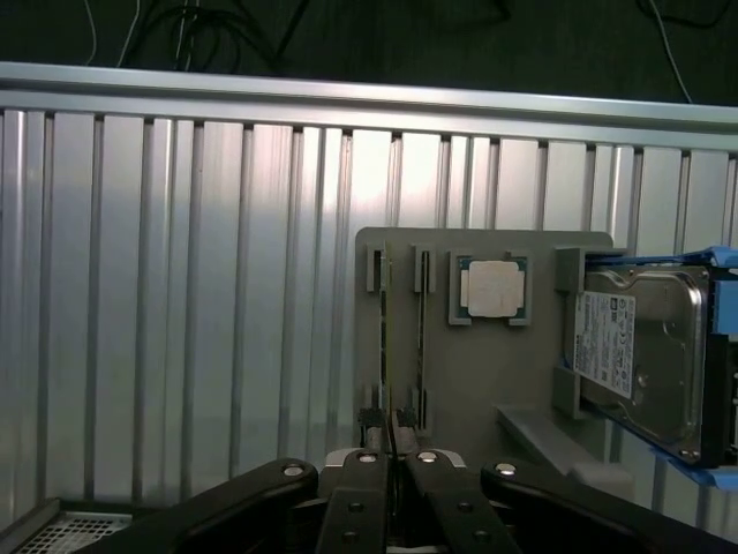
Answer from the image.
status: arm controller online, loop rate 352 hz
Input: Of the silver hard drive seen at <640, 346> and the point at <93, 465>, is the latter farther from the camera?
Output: Yes
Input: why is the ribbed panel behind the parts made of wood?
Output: it isn't wood, it looks like silvery metal.
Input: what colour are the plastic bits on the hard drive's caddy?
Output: blue
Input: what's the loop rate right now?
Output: 352 hz
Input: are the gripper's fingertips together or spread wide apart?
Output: they're close together, almost shut.
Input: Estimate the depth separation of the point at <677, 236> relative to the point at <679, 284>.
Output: 14 centimeters
